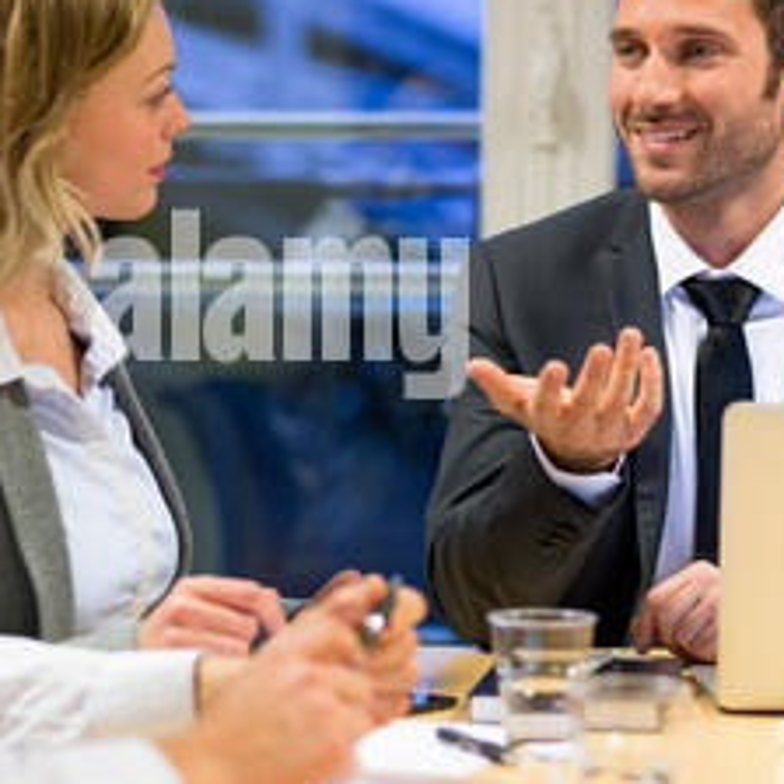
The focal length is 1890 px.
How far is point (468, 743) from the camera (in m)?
1.54
